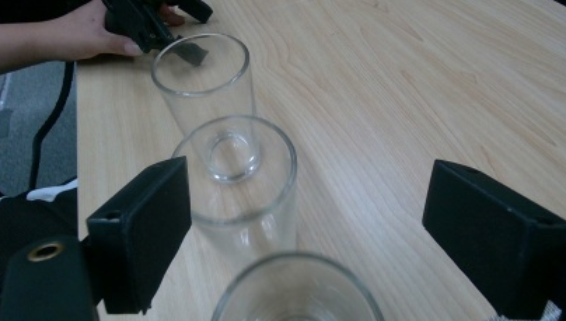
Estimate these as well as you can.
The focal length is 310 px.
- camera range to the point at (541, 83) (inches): 12.5
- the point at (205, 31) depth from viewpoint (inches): 15.9
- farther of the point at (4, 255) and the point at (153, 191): point at (4, 255)
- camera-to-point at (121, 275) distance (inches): 2.6
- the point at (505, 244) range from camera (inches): 2.7
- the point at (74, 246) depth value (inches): 2.4
